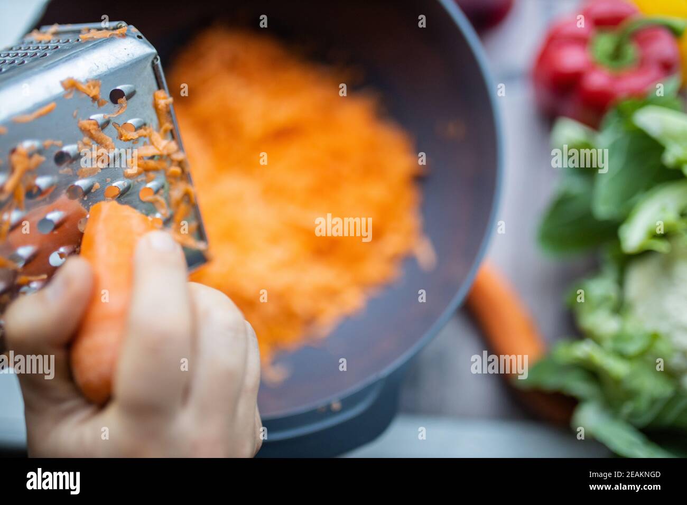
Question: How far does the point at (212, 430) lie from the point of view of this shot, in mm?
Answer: The point at (212, 430) sits about 349 mm away.

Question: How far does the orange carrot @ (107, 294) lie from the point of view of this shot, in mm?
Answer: The orange carrot @ (107, 294) sits about 354 mm away.

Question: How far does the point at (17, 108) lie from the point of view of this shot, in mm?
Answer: The point at (17, 108) sits about 338 mm away.

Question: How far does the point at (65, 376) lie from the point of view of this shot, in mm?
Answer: The point at (65, 376) sits about 365 mm away.

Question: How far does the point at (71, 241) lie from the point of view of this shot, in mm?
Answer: The point at (71, 241) sits about 376 mm away.

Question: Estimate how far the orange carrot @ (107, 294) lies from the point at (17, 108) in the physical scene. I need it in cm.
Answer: Close to 9.0 cm.

